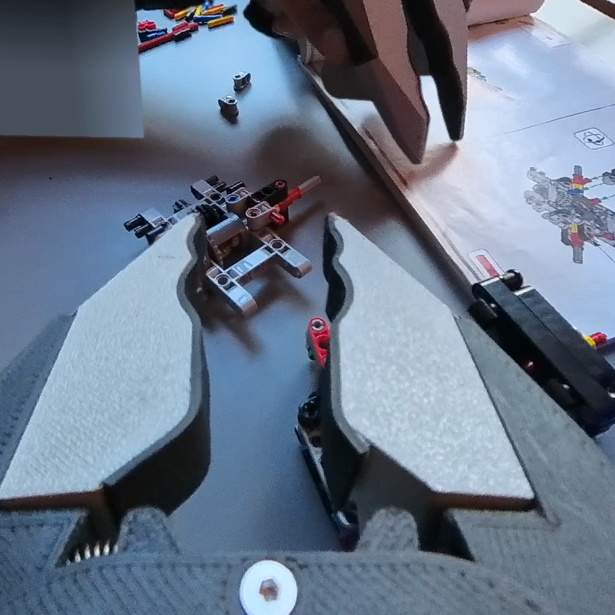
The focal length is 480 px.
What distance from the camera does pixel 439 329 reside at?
0.10m

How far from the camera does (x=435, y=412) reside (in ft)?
0.26

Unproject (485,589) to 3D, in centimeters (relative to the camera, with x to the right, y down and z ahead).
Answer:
(1.8, 2.9, 5.5)

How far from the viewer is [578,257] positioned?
9.25 inches

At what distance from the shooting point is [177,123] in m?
0.30

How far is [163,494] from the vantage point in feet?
0.23

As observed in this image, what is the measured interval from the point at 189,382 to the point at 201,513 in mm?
112

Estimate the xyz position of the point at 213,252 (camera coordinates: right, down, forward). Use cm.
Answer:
(-4.4, -2.6, 21.2)

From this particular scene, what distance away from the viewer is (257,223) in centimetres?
22.0

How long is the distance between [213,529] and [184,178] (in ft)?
0.62

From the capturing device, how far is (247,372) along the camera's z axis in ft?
0.67

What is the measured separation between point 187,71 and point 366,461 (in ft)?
1.14

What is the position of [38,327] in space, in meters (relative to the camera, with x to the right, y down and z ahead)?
(-0.126, 0.008, 0.213)

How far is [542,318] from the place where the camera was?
163 millimetres

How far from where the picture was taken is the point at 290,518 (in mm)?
173
